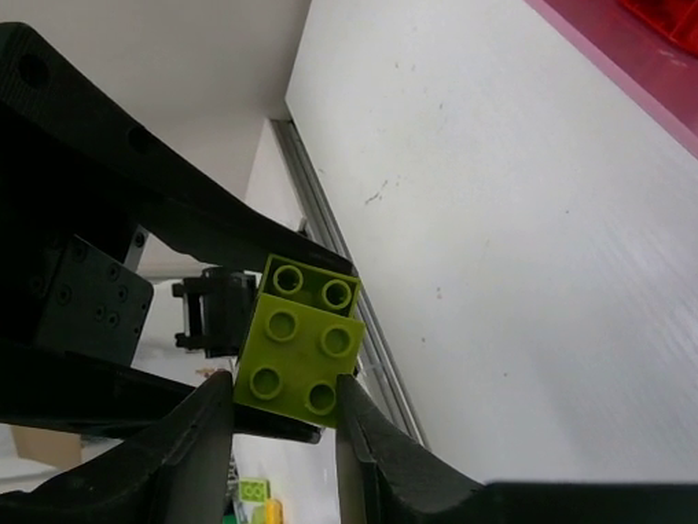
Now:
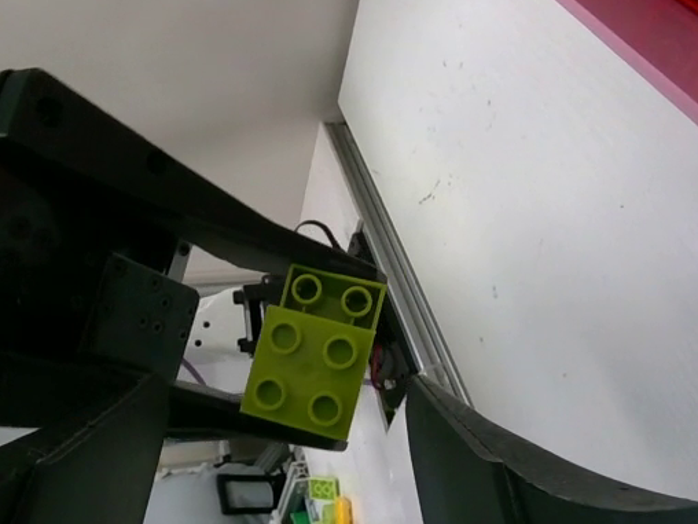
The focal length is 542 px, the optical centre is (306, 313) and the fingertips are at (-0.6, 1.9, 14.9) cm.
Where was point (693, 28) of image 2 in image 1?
[644, 38]
